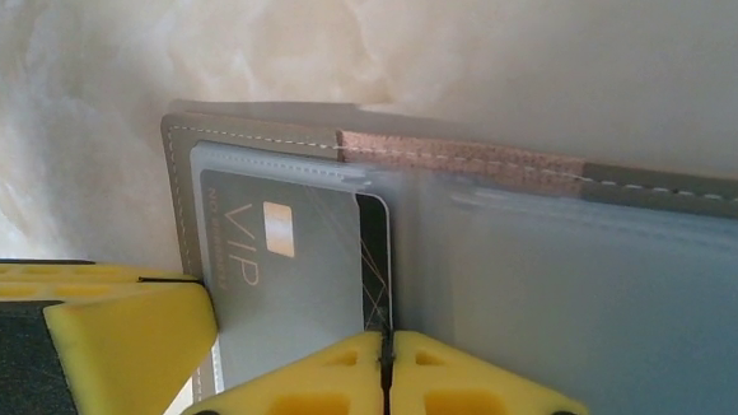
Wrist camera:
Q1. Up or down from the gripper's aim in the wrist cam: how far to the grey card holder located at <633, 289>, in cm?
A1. 2 up

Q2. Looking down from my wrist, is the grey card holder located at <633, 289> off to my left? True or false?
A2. False.

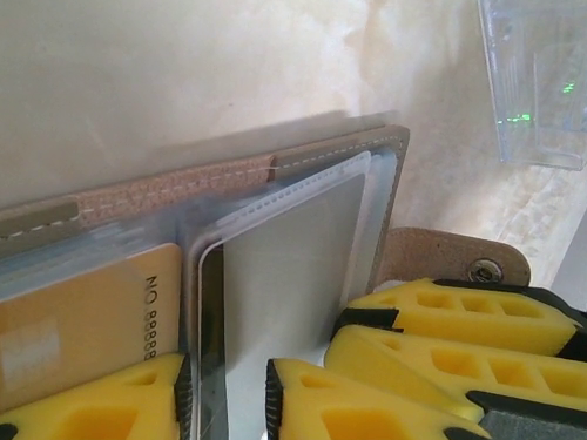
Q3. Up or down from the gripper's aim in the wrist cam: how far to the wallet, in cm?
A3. 2 up

